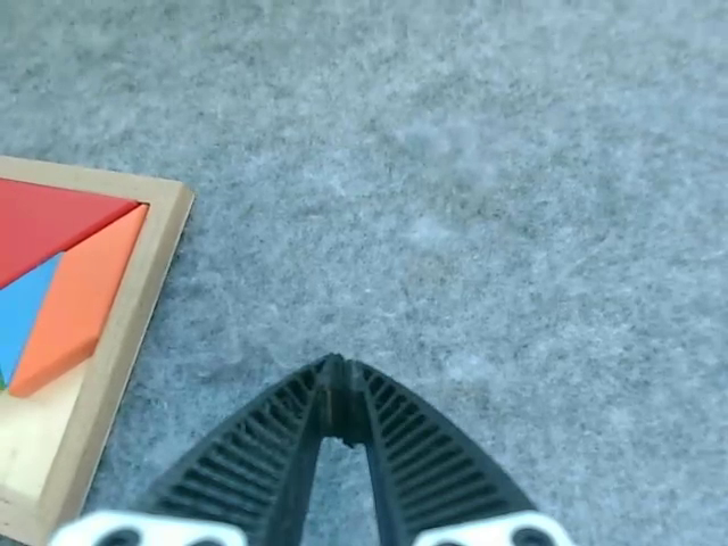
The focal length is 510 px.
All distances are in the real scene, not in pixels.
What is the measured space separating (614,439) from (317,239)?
104 mm

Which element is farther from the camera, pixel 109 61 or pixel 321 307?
pixel 109 61

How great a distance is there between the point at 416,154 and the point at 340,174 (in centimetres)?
2.7

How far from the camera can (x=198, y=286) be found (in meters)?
0.172

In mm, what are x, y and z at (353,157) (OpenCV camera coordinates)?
(-8, -40, 176)

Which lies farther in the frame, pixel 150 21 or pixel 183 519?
pixel 150 21

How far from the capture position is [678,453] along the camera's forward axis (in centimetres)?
13.1

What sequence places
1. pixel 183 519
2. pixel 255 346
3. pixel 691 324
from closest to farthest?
1. pixel 183 519
2. pixel 691 324
3. pixel 255 346

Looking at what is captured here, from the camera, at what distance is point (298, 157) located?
18.1 centimetres

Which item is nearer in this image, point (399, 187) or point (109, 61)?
point (399, 187)

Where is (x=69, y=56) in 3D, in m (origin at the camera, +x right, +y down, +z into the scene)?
(-0.131, -0.093, 0.219)

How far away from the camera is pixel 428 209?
16.5 cm

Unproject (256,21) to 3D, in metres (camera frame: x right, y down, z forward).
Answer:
(-0.048, -0.101, 0.205)

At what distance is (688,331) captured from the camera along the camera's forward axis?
13.9 centimetres

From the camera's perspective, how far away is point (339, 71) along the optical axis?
0.621ft

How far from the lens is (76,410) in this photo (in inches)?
6.37

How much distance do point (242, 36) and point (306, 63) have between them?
32 millimetres

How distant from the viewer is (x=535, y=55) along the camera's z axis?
17.5 centimetres

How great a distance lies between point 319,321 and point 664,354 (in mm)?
98

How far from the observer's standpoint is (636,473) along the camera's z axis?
0.132 meters

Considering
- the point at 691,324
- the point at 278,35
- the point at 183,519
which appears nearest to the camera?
the point at 183,519

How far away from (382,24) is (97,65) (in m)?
0.121

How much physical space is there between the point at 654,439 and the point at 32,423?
0.186 m
